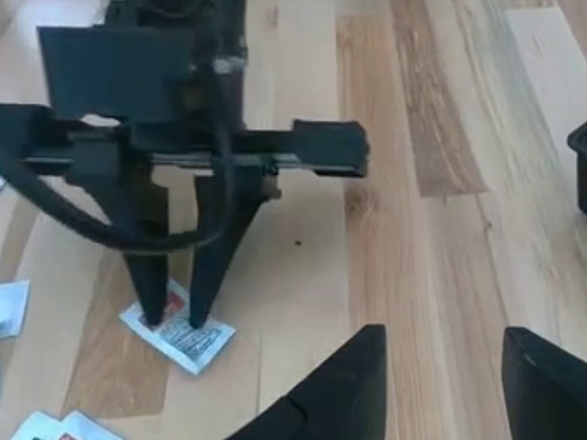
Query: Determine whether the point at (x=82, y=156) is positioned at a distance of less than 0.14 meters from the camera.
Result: No.
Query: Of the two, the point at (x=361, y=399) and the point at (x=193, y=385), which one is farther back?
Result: Of the point at (x=361, y=399) and the point at (x=193, y=385), the camera is farther from the point at (x=193, y=385).
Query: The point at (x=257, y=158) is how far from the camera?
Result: The photo places the point at (x=257, y=158) at a depth of 0.279 meters.
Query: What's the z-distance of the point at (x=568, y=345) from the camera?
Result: The camera's distance to the point at (x=568, y=345) comes out to 0.244 meters.
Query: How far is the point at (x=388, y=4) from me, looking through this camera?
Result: Seen from the camera, the point at (x=388, y=4) lies at a depth of 0.435 meters.
